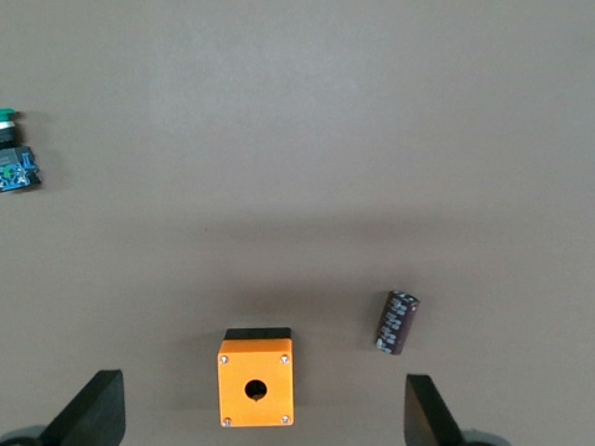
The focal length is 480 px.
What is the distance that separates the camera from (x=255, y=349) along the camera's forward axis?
0.47 meters

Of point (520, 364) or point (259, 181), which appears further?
point (520, 364)

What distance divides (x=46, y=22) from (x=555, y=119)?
52.5 cm

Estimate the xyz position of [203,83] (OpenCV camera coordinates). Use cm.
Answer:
(-9.4, -14.0, 47.9)

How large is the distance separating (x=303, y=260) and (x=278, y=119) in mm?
150

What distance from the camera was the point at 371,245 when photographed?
0.51m

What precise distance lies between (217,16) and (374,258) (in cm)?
29.5

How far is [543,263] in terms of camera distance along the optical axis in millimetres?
519

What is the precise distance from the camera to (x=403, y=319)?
0.50m

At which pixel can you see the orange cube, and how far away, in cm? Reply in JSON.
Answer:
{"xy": [255, 408], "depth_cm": 47.1}

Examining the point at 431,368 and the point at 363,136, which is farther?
the point at 431,368

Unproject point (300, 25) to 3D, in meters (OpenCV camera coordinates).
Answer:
(0.003, -0.196, 0.471)

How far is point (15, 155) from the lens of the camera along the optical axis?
462 mm

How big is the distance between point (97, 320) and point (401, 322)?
325mm

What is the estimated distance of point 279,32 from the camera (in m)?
0.47

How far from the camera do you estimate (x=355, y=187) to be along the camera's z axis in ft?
1.64

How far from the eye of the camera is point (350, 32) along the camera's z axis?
473mm
